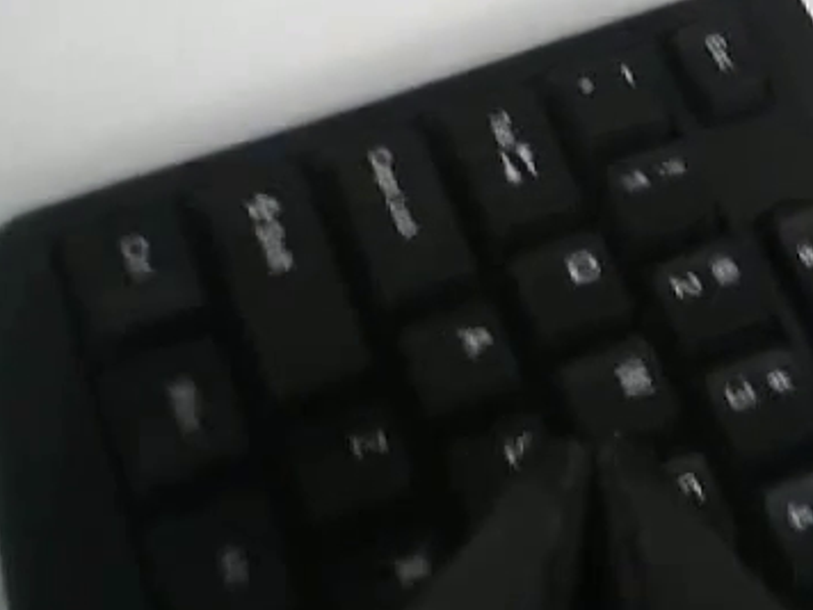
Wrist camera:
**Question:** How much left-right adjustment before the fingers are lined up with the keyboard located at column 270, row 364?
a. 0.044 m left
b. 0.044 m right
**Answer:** a. 0.044 m left

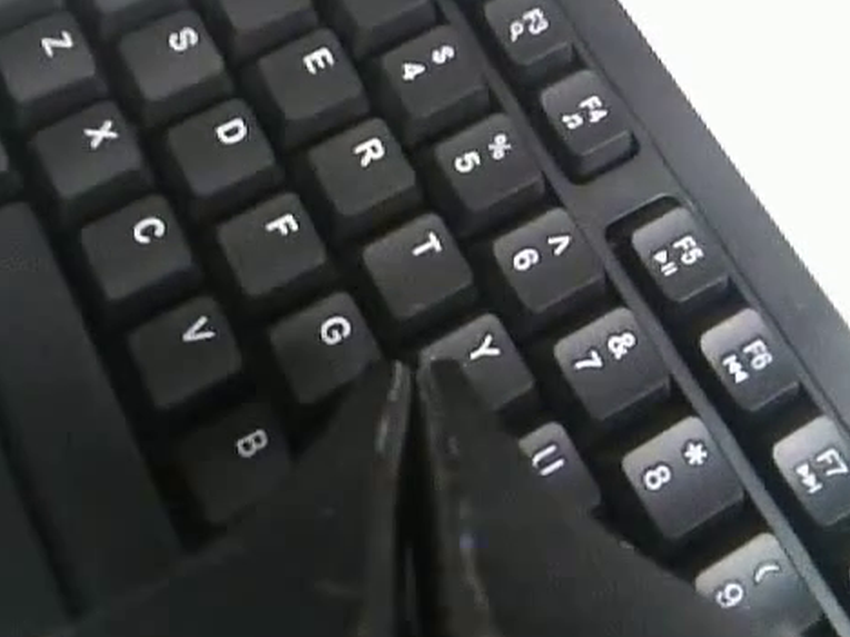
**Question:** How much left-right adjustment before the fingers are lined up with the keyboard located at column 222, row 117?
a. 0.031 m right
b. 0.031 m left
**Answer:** b. 0.031 m left

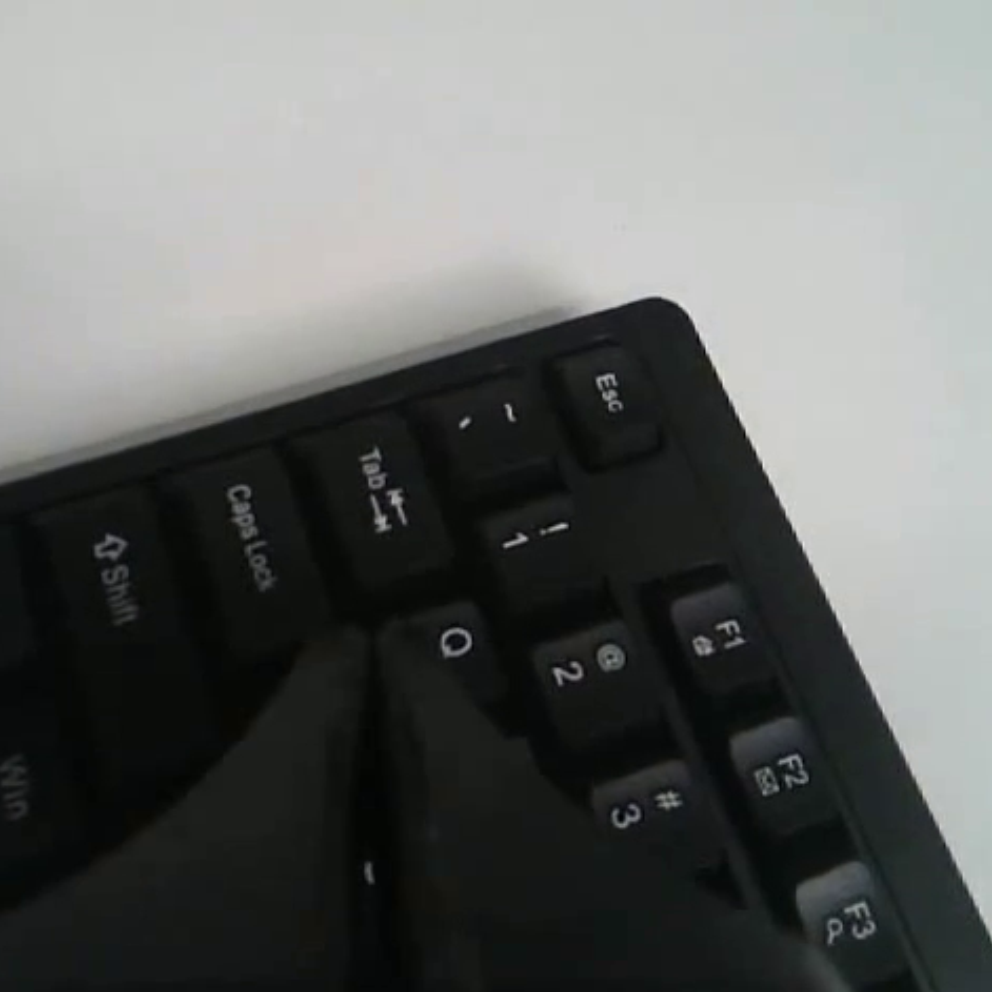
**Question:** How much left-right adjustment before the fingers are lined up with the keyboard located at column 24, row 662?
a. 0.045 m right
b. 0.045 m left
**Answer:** b. 0.045 m left

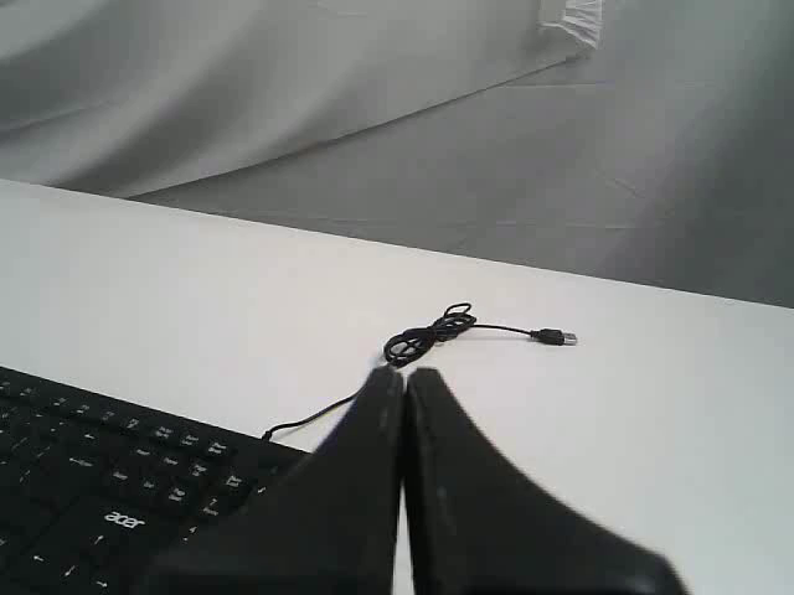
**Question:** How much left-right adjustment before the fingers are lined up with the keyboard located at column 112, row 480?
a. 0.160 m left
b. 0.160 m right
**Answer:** a. 0.160 m left

